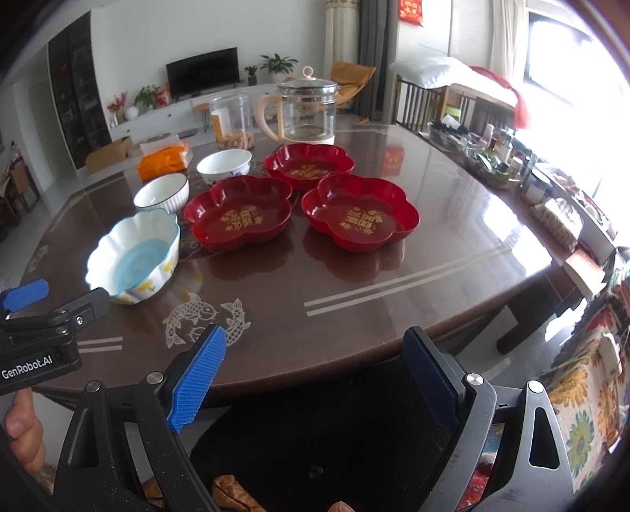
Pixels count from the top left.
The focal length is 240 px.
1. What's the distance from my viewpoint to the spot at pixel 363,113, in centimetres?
238.6 centimetres
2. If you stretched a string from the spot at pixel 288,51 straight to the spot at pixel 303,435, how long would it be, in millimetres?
3237 millimetres
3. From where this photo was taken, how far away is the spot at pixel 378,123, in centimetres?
232.2 centimetres
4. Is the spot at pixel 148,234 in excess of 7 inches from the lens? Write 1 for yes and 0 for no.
1
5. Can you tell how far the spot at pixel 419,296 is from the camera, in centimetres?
29.2 centimetres
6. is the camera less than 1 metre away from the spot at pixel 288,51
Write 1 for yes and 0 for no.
0
